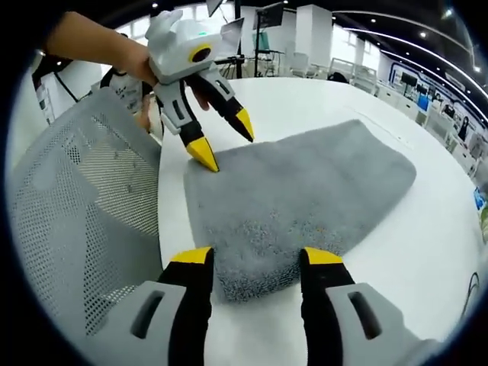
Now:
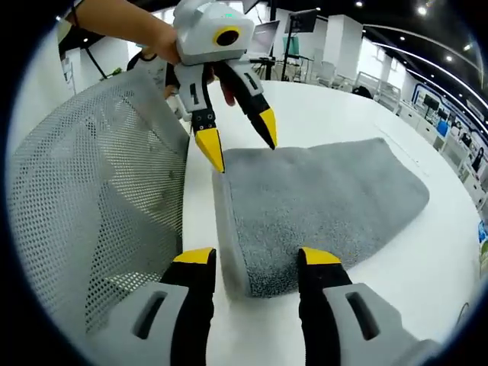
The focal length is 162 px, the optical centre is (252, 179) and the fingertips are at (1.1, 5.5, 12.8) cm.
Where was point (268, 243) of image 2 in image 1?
[238, 247]
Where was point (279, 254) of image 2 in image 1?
[251, 256]
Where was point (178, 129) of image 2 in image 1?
[150, 142]
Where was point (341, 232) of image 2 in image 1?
[318, 225]
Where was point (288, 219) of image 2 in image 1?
[257, 219]
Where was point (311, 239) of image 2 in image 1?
[284, 236]
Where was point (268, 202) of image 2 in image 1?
[239, 201]
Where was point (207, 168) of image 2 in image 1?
[179, 174]
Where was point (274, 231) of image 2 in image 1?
[243, 233]
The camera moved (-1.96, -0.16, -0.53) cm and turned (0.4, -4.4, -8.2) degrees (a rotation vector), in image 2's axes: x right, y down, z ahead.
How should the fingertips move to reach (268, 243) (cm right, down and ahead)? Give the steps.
In image 1: (238, 247)
Lens distortion: too large to triangulate
Depth: about 13.8 cm
Right of the camera: about 1.4 cm
Down from the camera: about 5.8 cm
Offset = (right, down, depth) - fingertips = (1.4, 5.8, 13.8) - (1.1, 5.5, 12.8) = (0.3, 0.3, 1.0) cm
Is that point where the fingertips would close? maybe
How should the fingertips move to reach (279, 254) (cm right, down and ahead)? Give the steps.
In image 1: (251, 256)
Lens distortion: too large to triangulate
Depth: about 12.9 cm
Right of the camera: about 2.4 cm
Down from the camera: about 6.6 cm
Offset = (right, down, depth) - fingertips = (2.4, 6.6, 12.9) - (1.1, 5.5, 12.8) = (1.3, 1.1, 0.1) cm
Is that point where the fingertips would close? maybe
